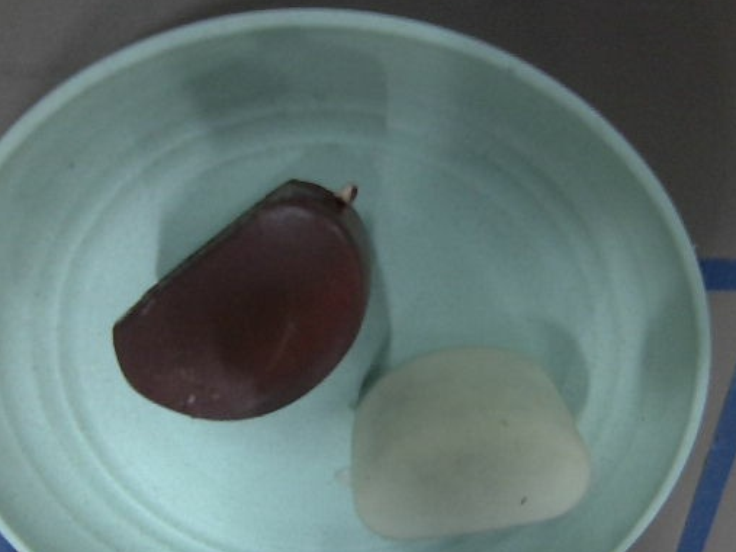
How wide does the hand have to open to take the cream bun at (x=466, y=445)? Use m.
approximately 0.058 m
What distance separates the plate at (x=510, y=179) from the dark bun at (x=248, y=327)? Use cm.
approximately 7.5 cm
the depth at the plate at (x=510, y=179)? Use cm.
approximately 16.8 cm
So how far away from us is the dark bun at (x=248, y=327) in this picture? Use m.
approximately 0.145 m
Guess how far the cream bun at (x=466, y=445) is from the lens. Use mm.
approximately 163 mm
